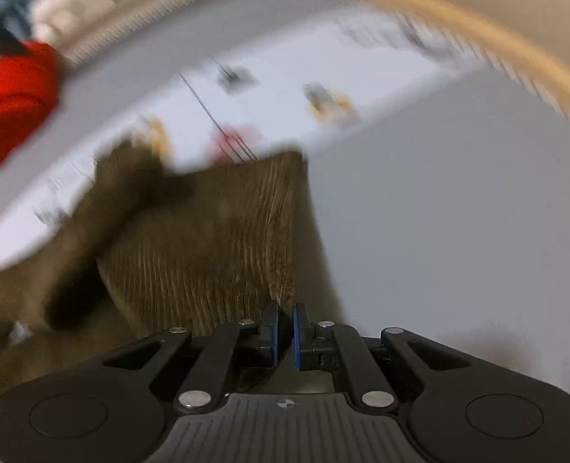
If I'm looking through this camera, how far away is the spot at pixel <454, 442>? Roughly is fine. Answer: 0.04 m
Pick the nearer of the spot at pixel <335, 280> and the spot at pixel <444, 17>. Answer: the spot at pixel <335, 280>
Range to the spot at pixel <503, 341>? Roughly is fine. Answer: 0.19 m
